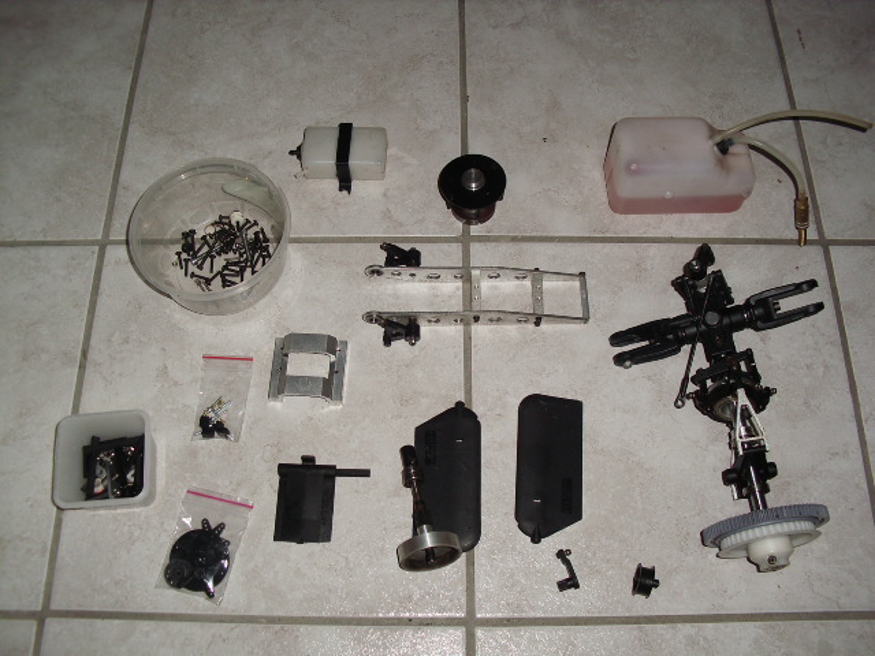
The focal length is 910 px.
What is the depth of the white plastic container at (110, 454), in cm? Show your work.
Edges: (52, 460), (156, 460)
True span ~ 7.6 cm
Span in the image = 156 - 52 = 104 px
Depth = focal length * true span / span in the image = 910 * 7.6 / 104 = 66.5 cm
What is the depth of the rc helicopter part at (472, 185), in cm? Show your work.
Edges: (472, 153), (472, 225)
True span ~ 6.0 cm
Span in the image = 225 - 153 = 72 px
Depth = focal length * true span / span in the image = 910 * 6.0 / 72 = 75.8 cm
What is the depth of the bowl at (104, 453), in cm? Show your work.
Edges: (52, 460), (156, 460)
True span ~ 7.6 cm
Span in the image = 156 - 52 = 104 px
Depth = focal length * true span / span in the image = 910 * 7.6 / 104 = 66.5 cm
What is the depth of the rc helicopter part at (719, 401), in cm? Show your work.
Edges: (709, 245), (719, 557)
True span ~ 22.9 cm
Span in the image = sqrt((719 - 709)**2 + (557 - 245)**2) = 312 px
Depth = focal length * true span / span in the image = 910 * 22.9 / 312 = 66.8 cm
